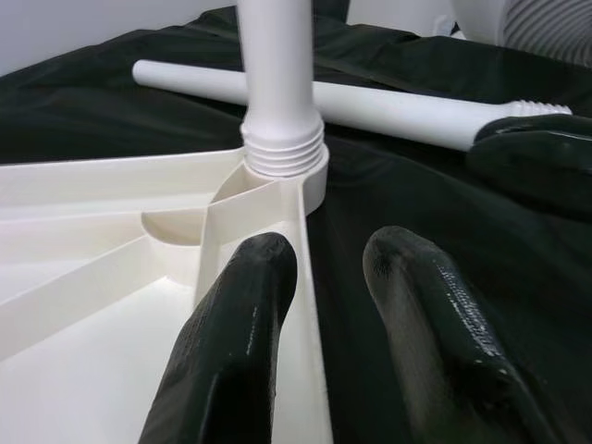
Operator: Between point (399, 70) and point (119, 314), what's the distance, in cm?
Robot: 37.9 cm.
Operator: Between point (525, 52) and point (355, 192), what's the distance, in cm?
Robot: 28.9 cm.
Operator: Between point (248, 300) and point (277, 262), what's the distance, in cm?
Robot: 1.3 cm.
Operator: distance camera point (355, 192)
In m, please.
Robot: 0.280 m.
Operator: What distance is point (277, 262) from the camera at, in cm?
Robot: 7.8 cm.
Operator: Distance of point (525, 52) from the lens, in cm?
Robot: 40.6 cm.
